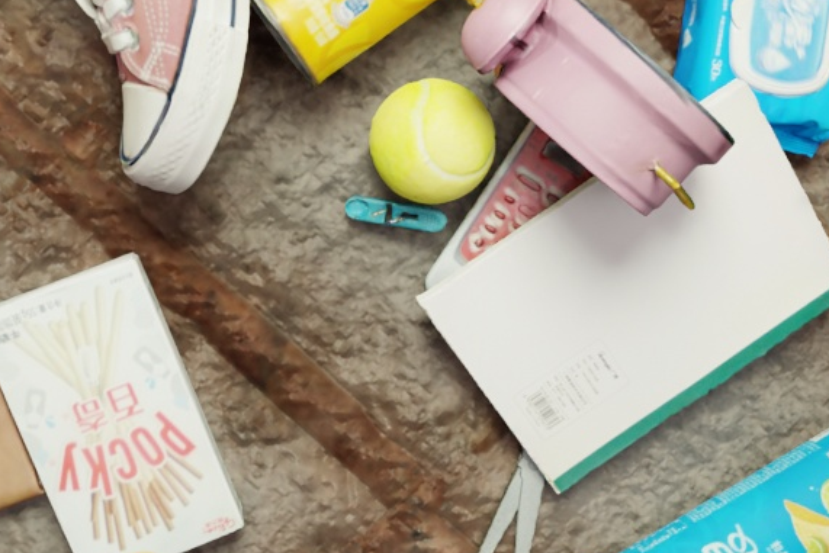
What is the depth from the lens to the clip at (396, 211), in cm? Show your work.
Opposite edges: (344, 206), (447, 222)
True size parallel to the image plane ≈ 5.6 cm
Size in pixels = sqrt((447 - 344)^2 + (222 - 206)^2) = 104 px
Focal length ≈ 1330 px
Depth = focal length * true size / size in pixels = 1330 * 5.6 / 104 = 71.6 cm
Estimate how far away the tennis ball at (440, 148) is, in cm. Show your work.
Opposite edges: (432, 77), (432, 205)
True size parallel to the image plane ≈ 6.7 cm
Size in pixels = 205 - 77 = 128 px
Depth = focal length * true size / size in pixels = 1330 * 6.7 / 128 = 69.6 cm
